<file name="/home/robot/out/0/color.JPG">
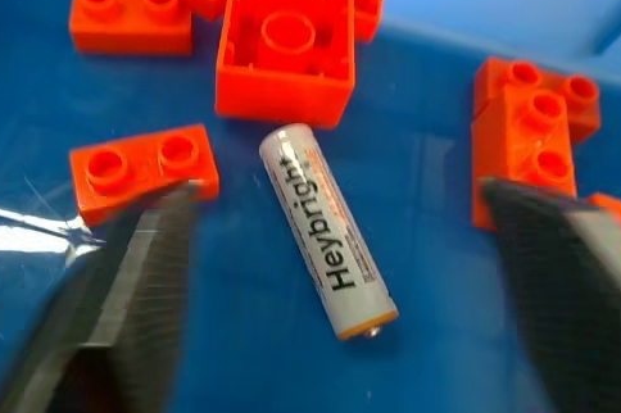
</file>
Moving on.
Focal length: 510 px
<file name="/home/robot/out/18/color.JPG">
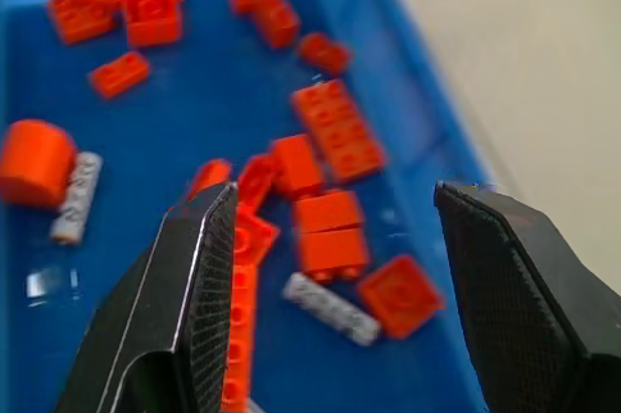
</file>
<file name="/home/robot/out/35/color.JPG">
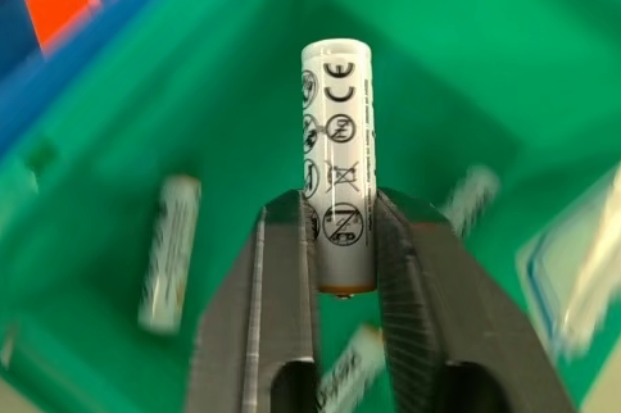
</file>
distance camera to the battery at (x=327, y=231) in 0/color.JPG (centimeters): 12
